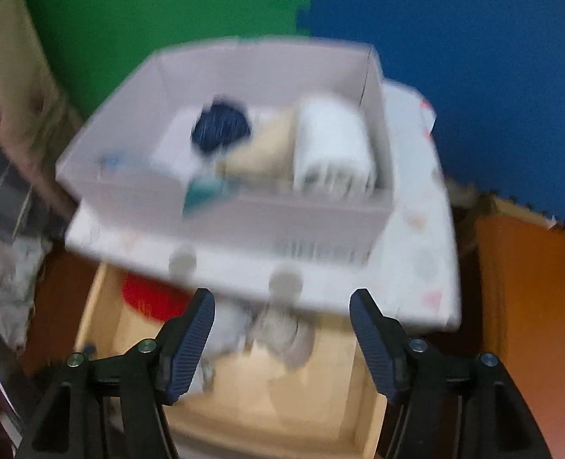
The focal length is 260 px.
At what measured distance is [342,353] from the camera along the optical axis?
1.047ft

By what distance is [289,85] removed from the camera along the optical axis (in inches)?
12.11

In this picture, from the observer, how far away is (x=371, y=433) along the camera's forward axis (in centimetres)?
21.3

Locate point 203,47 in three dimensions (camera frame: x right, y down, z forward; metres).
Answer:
(-0.102, -0.234, 0.267)

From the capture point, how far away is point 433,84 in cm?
37.4

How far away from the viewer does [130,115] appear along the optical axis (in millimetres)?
265

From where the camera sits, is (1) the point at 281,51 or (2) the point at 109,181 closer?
(2) the point at 109,181

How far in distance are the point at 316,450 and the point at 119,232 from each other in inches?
13.79

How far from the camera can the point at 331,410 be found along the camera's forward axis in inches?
11.14

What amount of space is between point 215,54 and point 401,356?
1.177ft

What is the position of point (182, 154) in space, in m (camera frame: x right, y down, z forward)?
(-0.130, -0.097, 0.315)

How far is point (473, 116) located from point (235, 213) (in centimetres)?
51.9

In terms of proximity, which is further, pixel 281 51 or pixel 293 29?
pixel 293 29

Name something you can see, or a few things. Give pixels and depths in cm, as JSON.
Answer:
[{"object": "white box", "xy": [239, 208], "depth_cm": 17.6}, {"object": "white roll", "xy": [332, 148], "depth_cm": 16.8}, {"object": "red garment", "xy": [150, 291], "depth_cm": 31.7}, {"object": "drawer", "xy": [363, 383], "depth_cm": 29.6}]

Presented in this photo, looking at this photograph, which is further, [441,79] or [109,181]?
[441,79]

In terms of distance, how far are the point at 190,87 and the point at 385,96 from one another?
0.984 ft

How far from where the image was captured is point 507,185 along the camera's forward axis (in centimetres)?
50.0

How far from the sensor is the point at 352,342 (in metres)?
0.33
